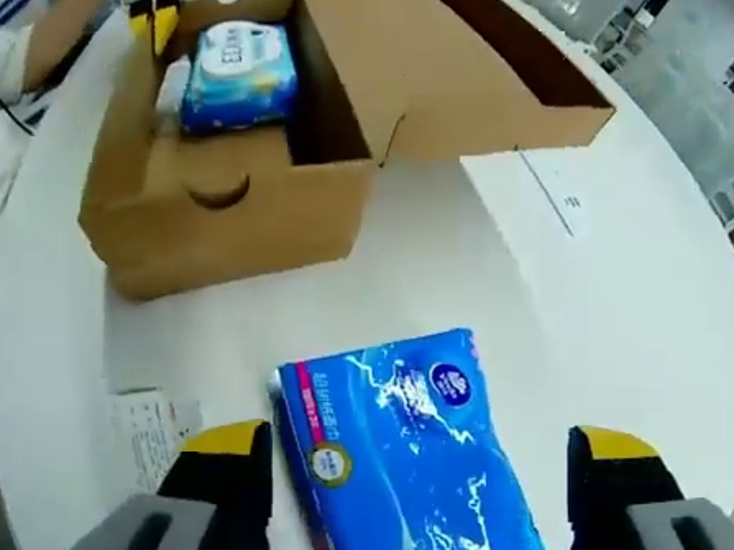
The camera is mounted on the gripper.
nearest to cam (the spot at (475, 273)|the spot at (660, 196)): the spot at (475, 273)
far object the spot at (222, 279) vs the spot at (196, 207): the spot at (222, 279)
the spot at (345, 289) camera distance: 0.232m
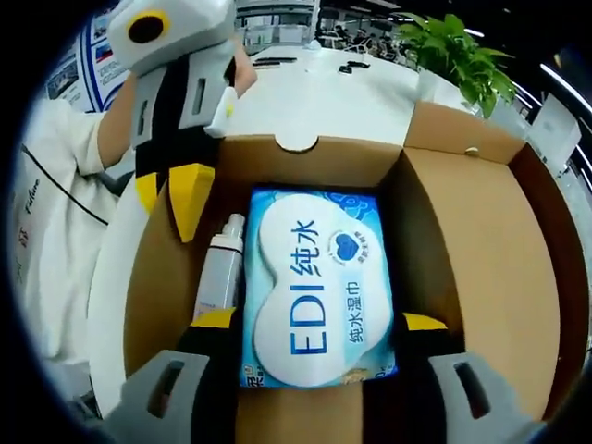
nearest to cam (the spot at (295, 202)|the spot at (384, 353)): the spot at (384, 353)
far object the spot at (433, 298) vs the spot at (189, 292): the spot at (189, 292)
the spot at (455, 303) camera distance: 0.069m
